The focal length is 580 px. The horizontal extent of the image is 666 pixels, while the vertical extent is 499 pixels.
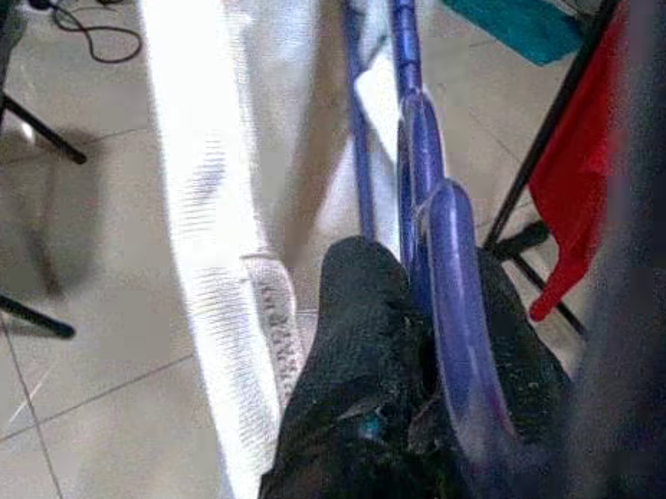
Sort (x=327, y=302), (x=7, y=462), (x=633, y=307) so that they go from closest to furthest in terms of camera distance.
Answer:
(x=633, y=307), (x=327, y=302), (x=7, y=462)

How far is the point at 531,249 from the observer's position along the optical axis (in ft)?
3.80

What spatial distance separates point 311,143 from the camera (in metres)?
0.15

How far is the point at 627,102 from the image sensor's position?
5.8 centimetres

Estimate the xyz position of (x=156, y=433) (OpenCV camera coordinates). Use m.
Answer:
(-0.256, 0.268, 0.873)

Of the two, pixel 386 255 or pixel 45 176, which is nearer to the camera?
pixel 386 255

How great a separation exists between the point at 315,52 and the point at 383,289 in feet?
0.29

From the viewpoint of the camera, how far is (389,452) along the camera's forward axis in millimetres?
65

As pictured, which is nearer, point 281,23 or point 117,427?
point 281,23

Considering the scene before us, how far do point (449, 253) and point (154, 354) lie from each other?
3.063 feet

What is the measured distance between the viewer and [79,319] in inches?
38.22

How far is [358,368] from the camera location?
0.211ft

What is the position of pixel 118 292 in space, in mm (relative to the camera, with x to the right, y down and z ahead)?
(-356, 72, 1003)

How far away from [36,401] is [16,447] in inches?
2.63

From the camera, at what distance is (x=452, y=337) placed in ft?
0.21

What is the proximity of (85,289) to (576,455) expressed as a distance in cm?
103.7

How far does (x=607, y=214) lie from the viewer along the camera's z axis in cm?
6.3

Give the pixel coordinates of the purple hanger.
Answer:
[442,273]
